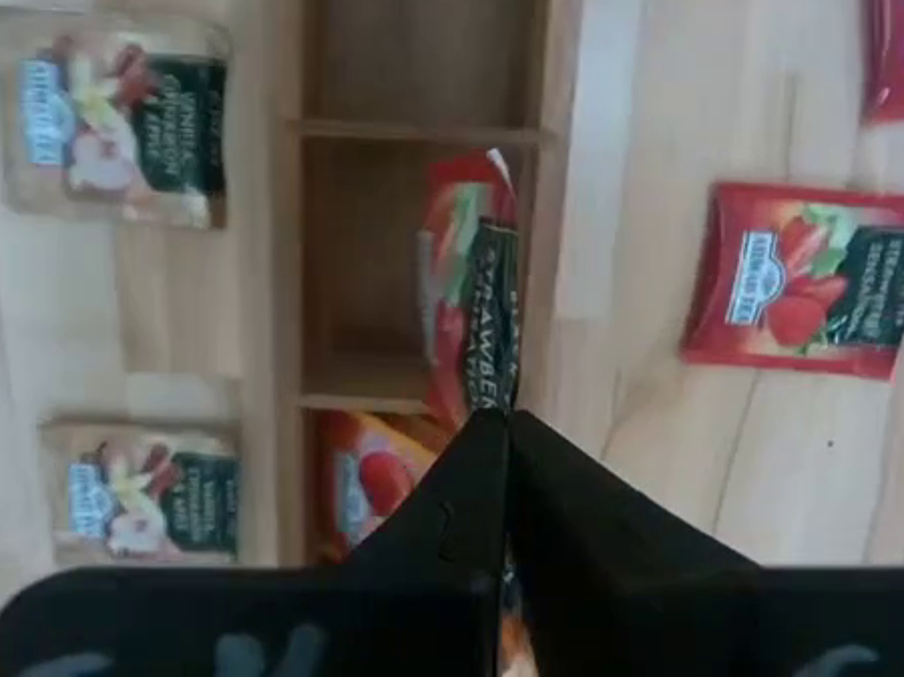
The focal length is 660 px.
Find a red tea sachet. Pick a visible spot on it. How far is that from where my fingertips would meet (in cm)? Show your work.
Where the fingertips would meet: pixel (504, 432), depth ≈ 10.9 cm
Red tea sachet: pixel (814, 252), depth ≈ 22.1 cm
Forward = object depth − fingertip depth = 22.1 − 10.9 = 11.2 cm
Right of the fingertips ≈ 11.7 cm
Down from the fingertips ≈ -4.2 cm
Straight-line distance = √(forward² + right² + down²) = √(11.2² + 11.7² + (-4.2)²) = 16.7 cm
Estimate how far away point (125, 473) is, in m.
0.245
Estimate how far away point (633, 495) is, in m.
0.074
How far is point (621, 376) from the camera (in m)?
0.239
